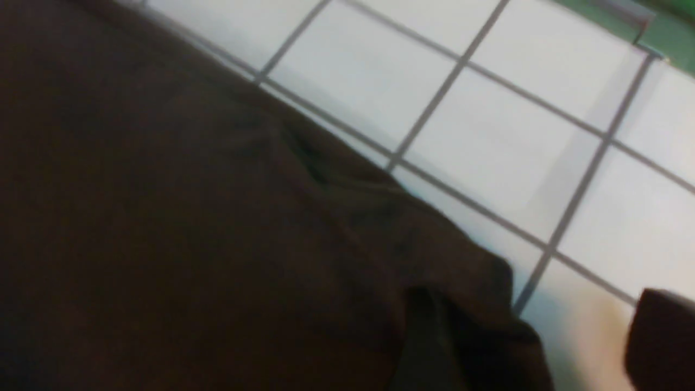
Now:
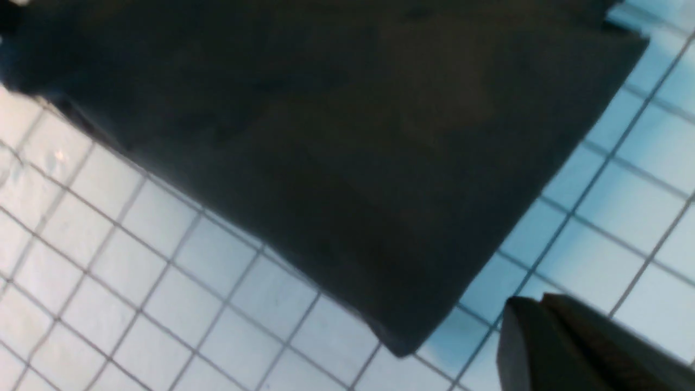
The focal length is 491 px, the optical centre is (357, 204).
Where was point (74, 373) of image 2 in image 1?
out of view
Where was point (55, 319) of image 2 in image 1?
out of view
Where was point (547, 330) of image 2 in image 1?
on the gripper
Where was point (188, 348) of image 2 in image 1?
out of view
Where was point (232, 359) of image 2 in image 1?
out of view
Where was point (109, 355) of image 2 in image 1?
out of view
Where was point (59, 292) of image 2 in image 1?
out of view
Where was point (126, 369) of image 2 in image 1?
out of view
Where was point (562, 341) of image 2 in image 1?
on the gripper
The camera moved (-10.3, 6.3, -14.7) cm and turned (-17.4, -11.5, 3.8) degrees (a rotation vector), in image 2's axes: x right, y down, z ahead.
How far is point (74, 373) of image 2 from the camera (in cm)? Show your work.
Same point in image 1: out of view, so can't triangulate
Depth ≈ 33.3 cm
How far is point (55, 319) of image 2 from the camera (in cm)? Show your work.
Same point in image 1: out of view, so can't triangulate
Depth ≈ 33.9 cm
